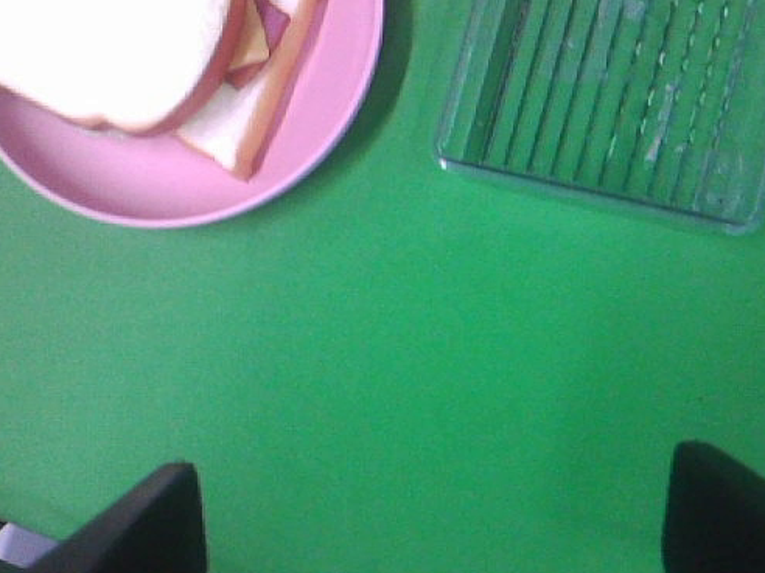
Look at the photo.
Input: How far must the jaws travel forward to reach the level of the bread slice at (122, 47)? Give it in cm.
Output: About 26.1 cm, forward only.
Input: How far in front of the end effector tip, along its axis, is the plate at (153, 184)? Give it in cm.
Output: It's 27.6 cm.
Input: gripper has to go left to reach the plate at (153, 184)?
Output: Yes
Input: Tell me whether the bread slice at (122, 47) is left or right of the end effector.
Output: It's left for the bread slice at (122, 47).
